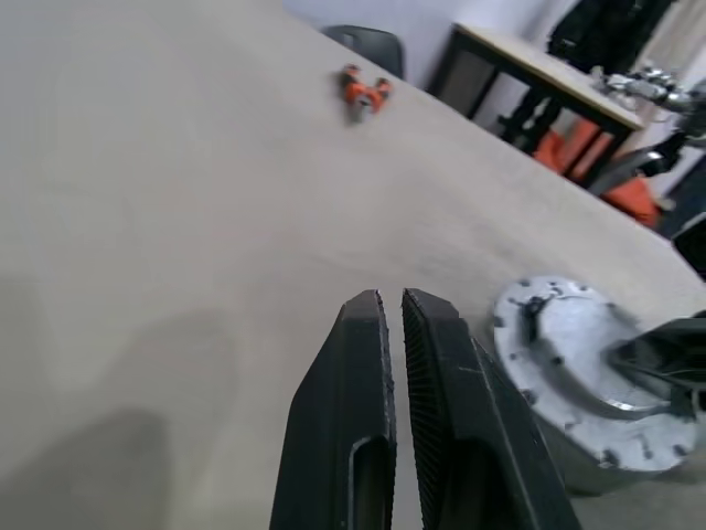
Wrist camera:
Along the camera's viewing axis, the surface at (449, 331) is 7.5 centimetres out.
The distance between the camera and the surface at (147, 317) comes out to 15.7 centimetres.
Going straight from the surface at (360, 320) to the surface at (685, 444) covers 16.7 centimetres.
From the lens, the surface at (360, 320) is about 8.0 centimetres away.
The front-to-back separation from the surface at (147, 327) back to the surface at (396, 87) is 38.1 centimetres.
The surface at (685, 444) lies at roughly 16.7 centimetres from the camera.
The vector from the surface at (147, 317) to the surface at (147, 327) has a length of 0.5 centimetres.
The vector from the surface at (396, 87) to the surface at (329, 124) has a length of 21.2 centimetres.
